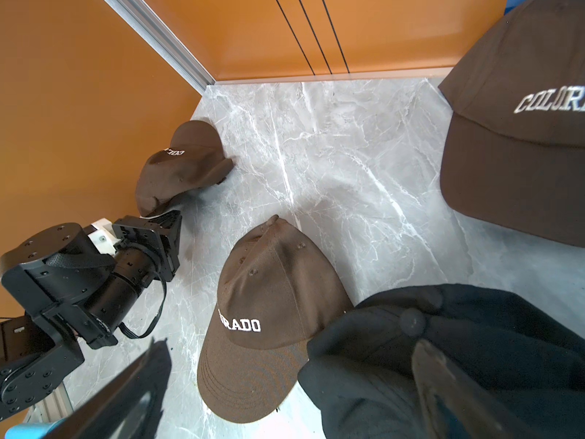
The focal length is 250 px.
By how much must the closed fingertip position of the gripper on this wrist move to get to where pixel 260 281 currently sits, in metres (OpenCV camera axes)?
(-0.034, 0.012, 0.167)

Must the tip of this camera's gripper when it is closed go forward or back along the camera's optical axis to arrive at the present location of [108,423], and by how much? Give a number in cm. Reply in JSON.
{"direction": "back", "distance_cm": 3.1}

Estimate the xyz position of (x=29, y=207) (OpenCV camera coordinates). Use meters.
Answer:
(-0.498, -0.022, 0.460)

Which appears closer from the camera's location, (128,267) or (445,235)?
(445,235)

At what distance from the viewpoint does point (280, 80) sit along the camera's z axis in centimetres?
49.3

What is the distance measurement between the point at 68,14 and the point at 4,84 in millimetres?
161

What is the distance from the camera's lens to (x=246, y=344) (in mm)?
295

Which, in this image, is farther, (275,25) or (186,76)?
(186,76)

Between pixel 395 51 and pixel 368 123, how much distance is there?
10.6cm

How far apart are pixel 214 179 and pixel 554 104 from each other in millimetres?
418

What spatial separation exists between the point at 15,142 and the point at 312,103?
0.53 metres

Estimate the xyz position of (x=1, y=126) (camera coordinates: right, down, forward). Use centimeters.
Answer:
(-49.5, -14.7, 40.9)

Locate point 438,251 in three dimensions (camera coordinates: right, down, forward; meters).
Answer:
(0.156, 0.032, 0.264)

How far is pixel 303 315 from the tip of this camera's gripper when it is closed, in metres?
0.20

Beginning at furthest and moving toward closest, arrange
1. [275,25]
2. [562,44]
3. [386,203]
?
[275,25]
[386,203]
[562,44]

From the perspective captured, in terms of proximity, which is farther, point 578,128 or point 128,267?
point 128,267

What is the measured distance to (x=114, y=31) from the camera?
1.611 feet

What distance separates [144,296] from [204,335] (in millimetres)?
181

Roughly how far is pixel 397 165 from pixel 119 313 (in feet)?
1.23

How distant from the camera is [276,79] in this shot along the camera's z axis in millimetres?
510

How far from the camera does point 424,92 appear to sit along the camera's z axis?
32.9cm

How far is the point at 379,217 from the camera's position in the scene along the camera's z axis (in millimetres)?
305

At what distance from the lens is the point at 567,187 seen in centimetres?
20.5

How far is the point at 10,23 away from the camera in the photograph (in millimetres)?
388

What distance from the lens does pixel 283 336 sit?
29.0cm

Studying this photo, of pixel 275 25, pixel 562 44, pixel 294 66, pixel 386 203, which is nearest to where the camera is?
pixel 562 44

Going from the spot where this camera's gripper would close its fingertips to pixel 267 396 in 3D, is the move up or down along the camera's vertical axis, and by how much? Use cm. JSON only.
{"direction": "down", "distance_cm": 14.5}
